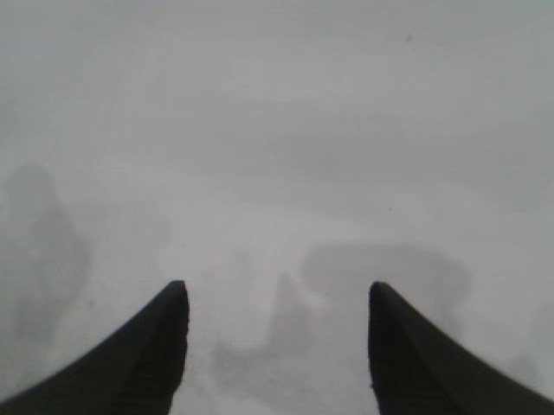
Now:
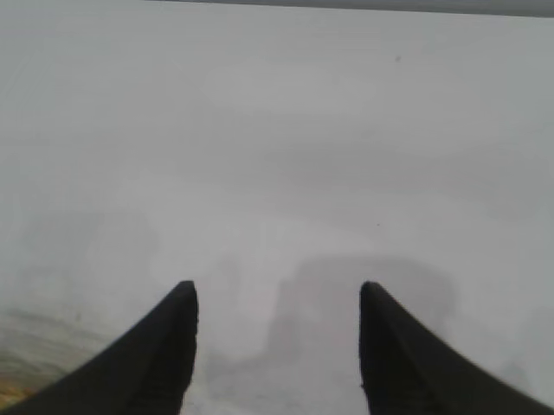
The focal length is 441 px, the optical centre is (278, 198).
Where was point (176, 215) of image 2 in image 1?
[185, 205]
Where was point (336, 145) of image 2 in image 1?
[346, 134]
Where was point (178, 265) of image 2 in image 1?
[187, 255]
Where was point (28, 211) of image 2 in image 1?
[41, 200]
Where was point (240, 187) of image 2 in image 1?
[249, 176]
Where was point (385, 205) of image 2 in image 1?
[395, 195]
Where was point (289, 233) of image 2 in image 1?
[298, 223]
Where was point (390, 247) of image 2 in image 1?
[400, 238]
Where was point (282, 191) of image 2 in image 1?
[291, 181]
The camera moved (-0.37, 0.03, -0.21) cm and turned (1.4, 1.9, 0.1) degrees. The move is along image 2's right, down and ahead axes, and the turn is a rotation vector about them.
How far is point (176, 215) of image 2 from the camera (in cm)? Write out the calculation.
Same point in image 1: (185, 205)
Lens distortion: small
Without the rotation = (185, 205) rotated by (-1.4, -1.9, -0.1) degrees = (170, 216)
Shift in x = 170 − 176 = -6 px, too small to triangulate
Depth ≈ 30.5 cm
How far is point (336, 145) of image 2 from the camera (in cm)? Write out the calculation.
Same point in image 1: (346, 134)
Lens distortion: small
Without the rotation = (346, 134) rotated by (-1.4, -1.9, -0.1) degrees = (331, 145)
Shift in x = 331 − 336 = -5 px, too small to triangulate
Depth ≈ 29.4 cm
